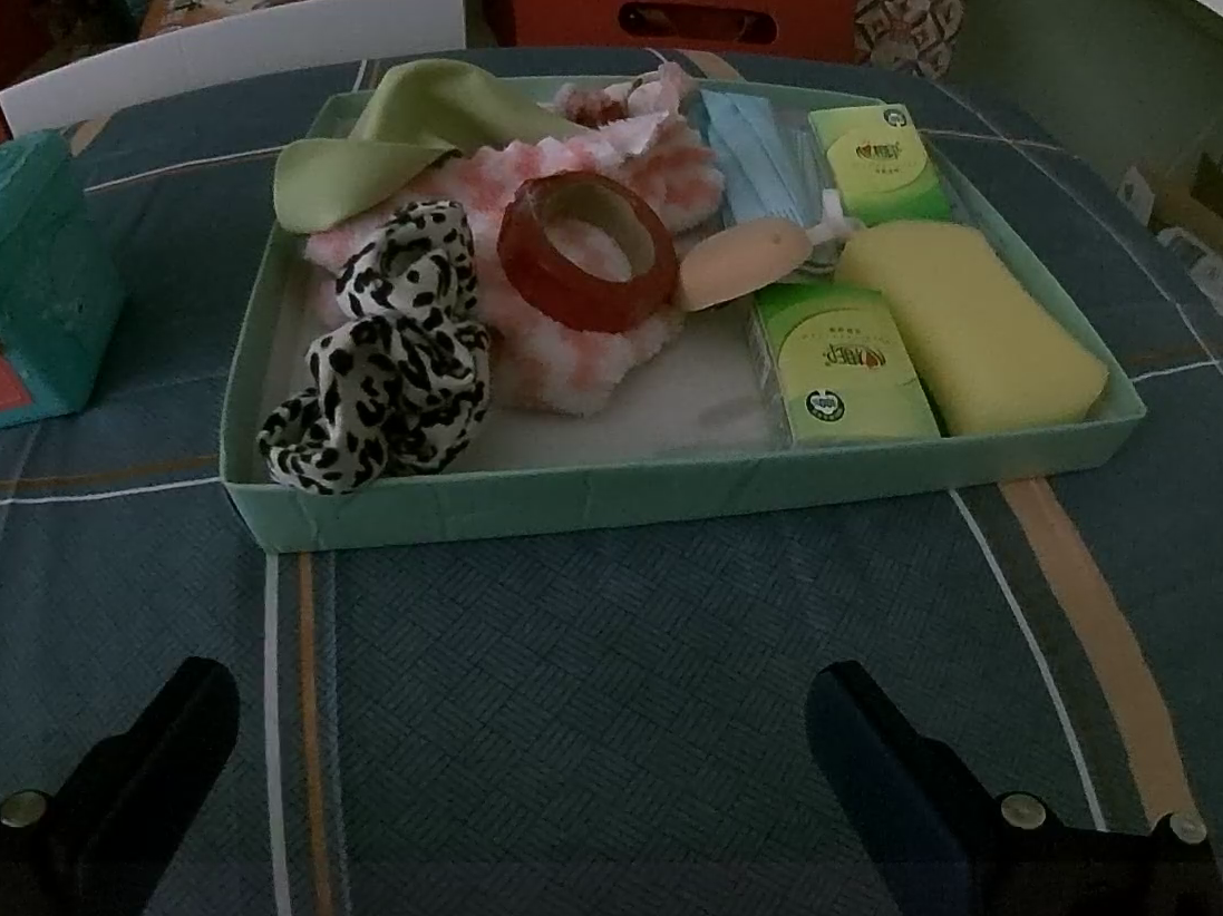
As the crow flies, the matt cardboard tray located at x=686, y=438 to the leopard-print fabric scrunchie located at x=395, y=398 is 88 millimeters.
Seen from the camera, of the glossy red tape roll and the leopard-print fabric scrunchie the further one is the glossy red tape roll.
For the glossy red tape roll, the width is 53 millimeters.
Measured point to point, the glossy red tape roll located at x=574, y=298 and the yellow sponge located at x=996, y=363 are 133 millimeters apart.
